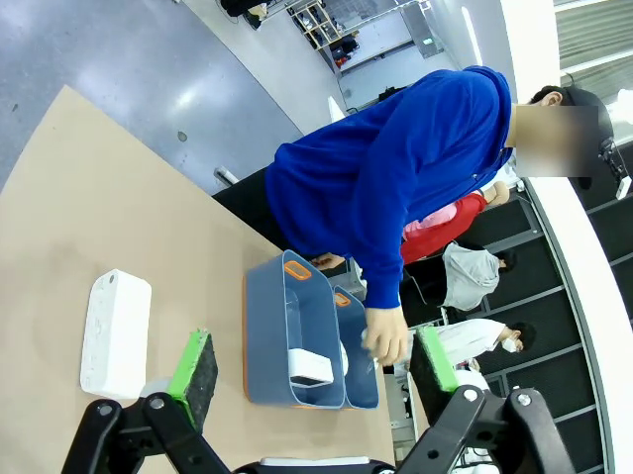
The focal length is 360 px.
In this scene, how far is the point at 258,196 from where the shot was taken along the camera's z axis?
0.895 m

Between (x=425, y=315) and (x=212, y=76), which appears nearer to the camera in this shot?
(x=212, y=76)

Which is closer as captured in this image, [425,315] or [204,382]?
[204,382]

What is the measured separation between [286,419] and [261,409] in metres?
0.080

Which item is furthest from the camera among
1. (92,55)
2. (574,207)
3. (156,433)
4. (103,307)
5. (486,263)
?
(574,207)

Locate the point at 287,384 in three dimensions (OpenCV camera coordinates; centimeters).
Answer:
(-4.3, 21.9, 50.3)

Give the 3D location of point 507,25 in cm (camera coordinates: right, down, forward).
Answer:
(159.2, -177.3, 232.6)

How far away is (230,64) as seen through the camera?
8.691 ft

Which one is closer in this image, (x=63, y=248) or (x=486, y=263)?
(x=63, y=248)

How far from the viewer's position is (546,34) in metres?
2.352

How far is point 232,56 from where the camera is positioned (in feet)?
8.955

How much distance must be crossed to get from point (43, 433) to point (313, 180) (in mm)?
694

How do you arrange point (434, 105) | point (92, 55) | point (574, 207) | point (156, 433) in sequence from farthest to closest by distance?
point (574, 207), point (92, 55), point (434, 105), point (156, 433)

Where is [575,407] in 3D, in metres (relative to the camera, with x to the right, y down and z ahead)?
(2.694, 1.760, 2.735)

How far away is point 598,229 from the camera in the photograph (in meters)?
3.186

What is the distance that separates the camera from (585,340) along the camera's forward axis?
2.912m

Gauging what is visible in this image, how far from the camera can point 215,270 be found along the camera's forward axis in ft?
1.944

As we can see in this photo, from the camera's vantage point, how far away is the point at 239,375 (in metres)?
0.551

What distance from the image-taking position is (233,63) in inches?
107.24

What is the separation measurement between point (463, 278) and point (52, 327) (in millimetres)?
3034

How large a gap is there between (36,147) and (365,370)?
0.828m

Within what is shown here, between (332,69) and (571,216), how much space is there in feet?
14.137

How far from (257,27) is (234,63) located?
101.3 cm
